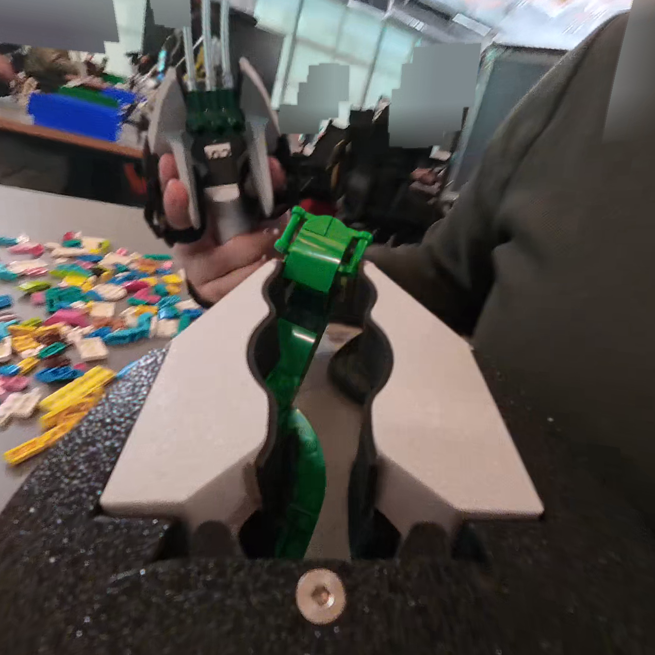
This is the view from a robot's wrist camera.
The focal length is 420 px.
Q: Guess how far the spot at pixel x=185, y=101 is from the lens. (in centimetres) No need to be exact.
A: 18 centimetres
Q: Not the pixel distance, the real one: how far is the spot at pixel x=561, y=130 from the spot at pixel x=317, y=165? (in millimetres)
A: 3348 millimetres
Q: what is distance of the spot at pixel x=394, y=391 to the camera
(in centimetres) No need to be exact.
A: 8 centimetres
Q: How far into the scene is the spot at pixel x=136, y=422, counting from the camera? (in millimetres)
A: 76 millimetres
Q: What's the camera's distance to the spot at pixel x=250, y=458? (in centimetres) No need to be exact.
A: 7 centimetres
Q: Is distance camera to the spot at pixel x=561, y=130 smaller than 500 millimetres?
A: yes
